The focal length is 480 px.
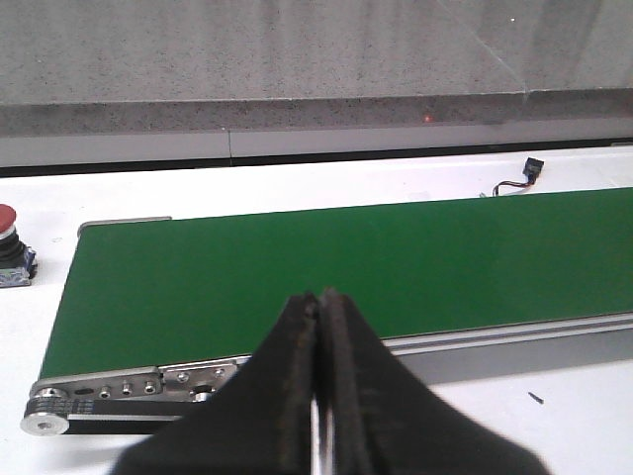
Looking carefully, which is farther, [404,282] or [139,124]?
[139,124]

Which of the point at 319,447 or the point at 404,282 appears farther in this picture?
the point at 404,282

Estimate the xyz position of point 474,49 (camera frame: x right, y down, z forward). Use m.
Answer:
(0.226, -0.239, 0.704)

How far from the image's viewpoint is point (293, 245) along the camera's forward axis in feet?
1.37

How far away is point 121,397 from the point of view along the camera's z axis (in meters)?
0.33

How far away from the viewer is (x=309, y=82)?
0.60m

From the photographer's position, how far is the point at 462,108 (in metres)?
0.61

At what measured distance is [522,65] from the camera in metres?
0.67

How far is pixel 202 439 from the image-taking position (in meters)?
0.06

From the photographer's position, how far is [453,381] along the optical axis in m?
0.41

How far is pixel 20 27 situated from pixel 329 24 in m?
0.44

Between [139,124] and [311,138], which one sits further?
[311,138]

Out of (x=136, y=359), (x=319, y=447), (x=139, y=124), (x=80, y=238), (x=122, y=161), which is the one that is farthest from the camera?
(x=122, y=161)

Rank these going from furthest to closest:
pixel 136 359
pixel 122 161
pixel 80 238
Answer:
pixel 122 161 → pixel 80 238 → pixel 136 359

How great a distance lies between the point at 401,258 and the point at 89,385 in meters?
0.25

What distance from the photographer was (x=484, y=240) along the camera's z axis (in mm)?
434

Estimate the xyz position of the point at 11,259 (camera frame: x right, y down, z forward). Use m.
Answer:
(-0.275, 0.040, 0.439)

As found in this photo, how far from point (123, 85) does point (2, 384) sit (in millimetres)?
336

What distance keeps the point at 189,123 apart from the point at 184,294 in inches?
10.27

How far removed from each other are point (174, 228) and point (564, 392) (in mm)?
357

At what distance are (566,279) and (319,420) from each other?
14.10 inches

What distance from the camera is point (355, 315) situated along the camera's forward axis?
0.10 metres

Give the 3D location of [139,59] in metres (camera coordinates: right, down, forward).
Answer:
(-0.225, -0.198, 0.620)
